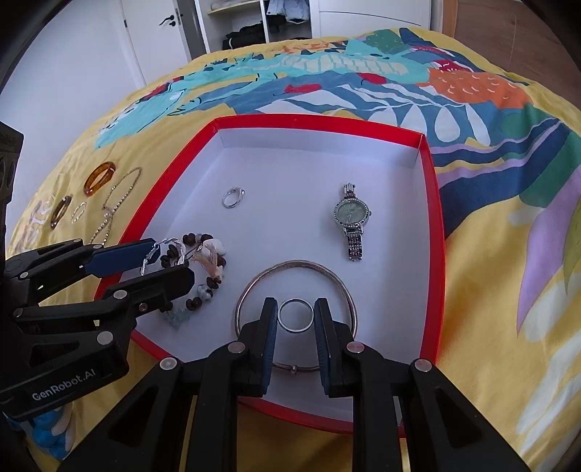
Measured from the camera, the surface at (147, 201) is 14.9 centimeters away.
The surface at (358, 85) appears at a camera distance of 29.1 centimeters.
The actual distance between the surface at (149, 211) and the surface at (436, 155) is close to 27.2 centimeters.
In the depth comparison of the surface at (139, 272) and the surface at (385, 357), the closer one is the surface at (385, 357).
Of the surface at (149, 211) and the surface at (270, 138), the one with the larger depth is the surface at (270, 138).
